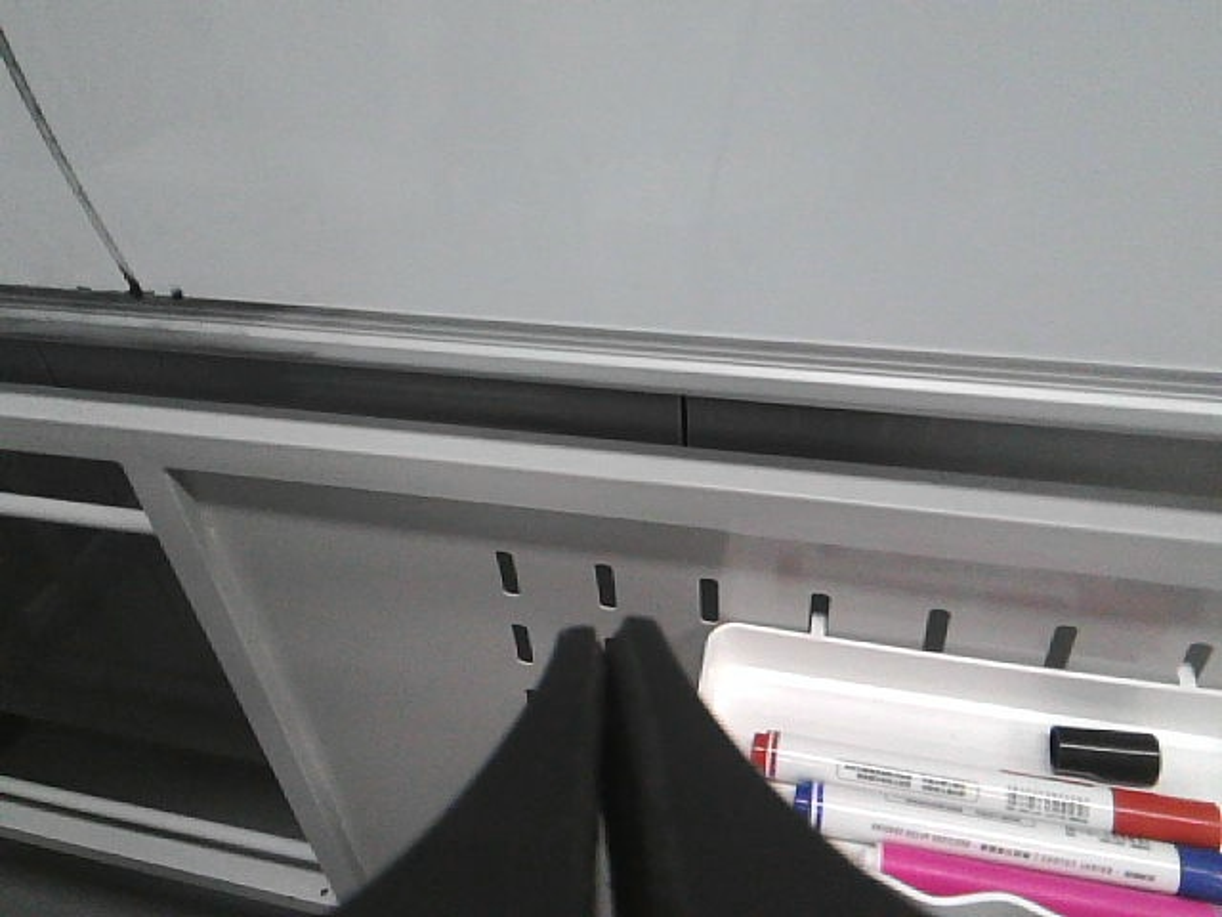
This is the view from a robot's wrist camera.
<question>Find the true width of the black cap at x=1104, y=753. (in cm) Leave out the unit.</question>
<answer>1.7</answer>
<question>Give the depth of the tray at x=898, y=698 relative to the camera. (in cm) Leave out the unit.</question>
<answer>34.7</answer>
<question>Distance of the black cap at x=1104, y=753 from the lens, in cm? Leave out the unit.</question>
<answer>31.7</answer>
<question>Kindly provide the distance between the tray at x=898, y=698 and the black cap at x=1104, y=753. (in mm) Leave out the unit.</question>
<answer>68</answer>
